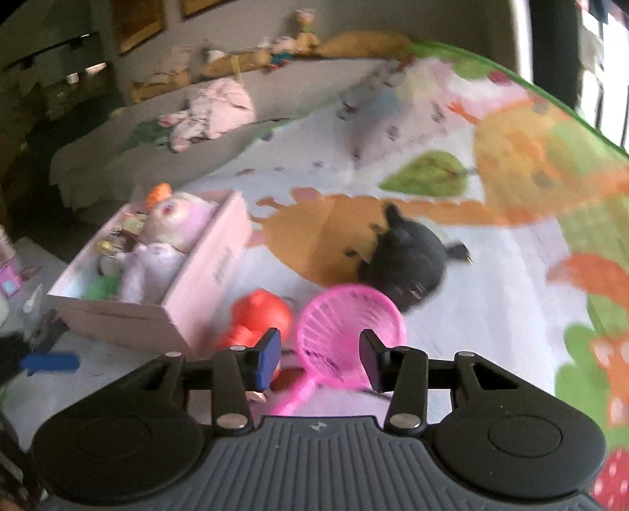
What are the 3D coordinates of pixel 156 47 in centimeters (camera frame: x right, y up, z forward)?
(-112.9, 152.8, 138.0)

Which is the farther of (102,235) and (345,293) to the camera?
(102,235)

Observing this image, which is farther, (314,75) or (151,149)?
(151,149)

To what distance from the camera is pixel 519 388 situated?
62 millimetres

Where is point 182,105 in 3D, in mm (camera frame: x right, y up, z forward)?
(-786, 939, 1384)

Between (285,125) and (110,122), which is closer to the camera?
(285,125)

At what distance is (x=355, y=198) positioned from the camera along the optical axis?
0.416m

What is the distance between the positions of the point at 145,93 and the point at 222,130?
0.988 metres

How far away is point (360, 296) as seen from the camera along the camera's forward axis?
0.221 metres

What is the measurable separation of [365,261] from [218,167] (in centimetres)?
75.1

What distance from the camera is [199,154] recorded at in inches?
39.68

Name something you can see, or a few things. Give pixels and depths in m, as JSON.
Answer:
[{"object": "dark grey plush toy", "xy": [409, 256], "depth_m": 0.218}, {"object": "pale pink cardboard box", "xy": [197, 283], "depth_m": 0.242}, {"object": "colourful cartoon-printed play mat", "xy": [452, 130], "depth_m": 0.445}, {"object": "bright pink plastic sieve scoop", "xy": [350, 326], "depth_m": 0.228}, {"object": "red-orange plastic toy", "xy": [260, 315], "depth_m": 0.209}]

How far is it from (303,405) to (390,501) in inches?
6.90

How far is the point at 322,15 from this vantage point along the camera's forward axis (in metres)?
1.010

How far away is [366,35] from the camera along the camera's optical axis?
0.903 meters

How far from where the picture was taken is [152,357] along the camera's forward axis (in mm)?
237

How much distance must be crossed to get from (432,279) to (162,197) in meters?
0.319

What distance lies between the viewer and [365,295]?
0.220m
